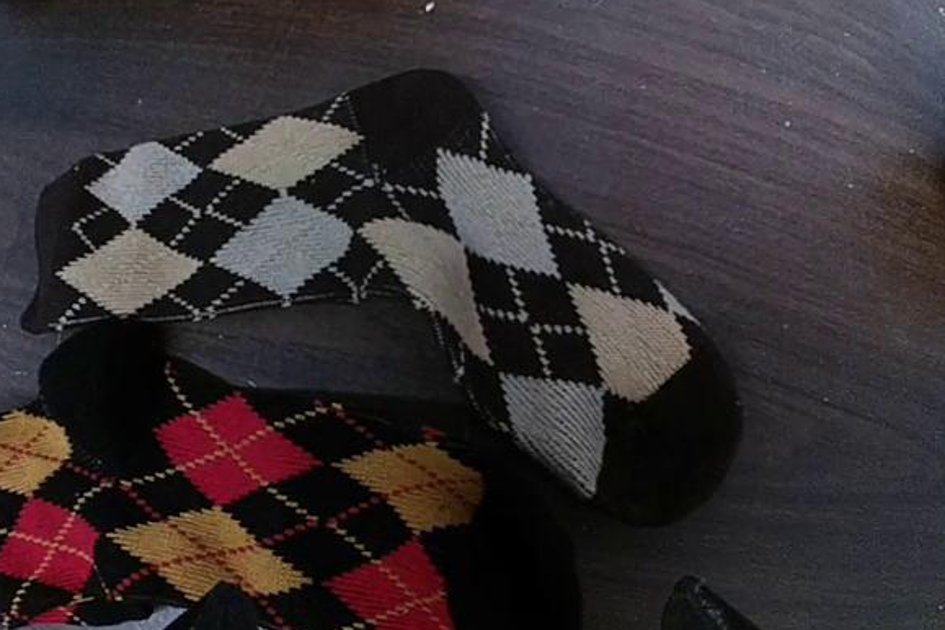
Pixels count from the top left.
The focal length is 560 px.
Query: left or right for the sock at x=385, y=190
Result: Left.
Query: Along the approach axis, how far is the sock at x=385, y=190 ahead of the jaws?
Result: 0.113 m.
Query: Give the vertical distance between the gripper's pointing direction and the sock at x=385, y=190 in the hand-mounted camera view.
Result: 0.056 m up.
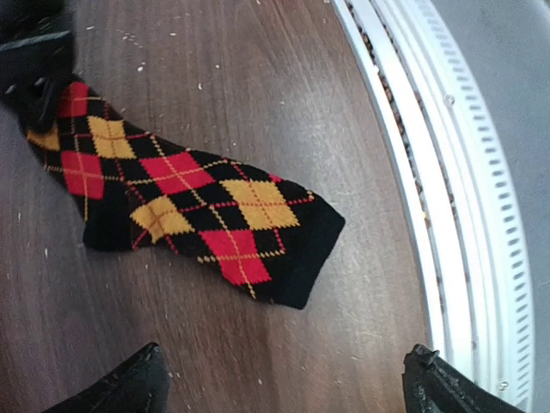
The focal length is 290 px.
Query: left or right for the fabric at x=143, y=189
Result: Left.
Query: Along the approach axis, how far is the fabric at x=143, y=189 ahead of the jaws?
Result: 0.114 m.
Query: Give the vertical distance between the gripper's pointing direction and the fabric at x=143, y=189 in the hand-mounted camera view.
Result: 0.026 m up.
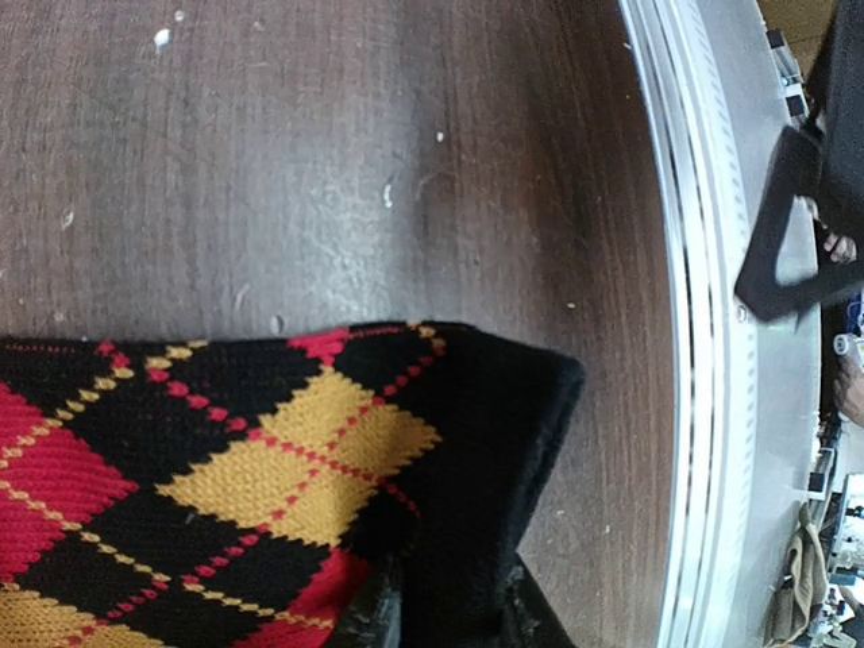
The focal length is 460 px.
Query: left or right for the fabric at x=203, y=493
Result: Left.
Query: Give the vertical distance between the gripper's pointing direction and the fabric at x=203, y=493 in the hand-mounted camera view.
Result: 0.036 m up.
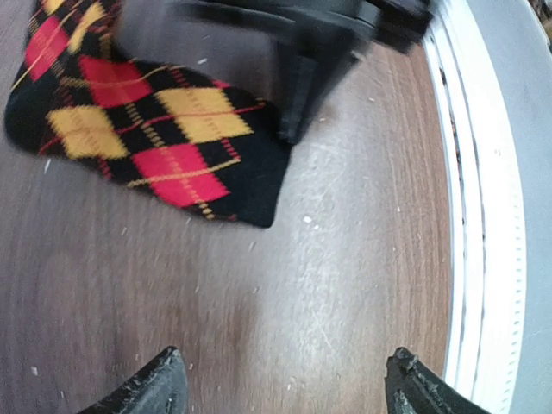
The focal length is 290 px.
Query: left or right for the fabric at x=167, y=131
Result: Left.
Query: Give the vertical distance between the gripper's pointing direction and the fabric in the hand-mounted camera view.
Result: 0.068 m up.
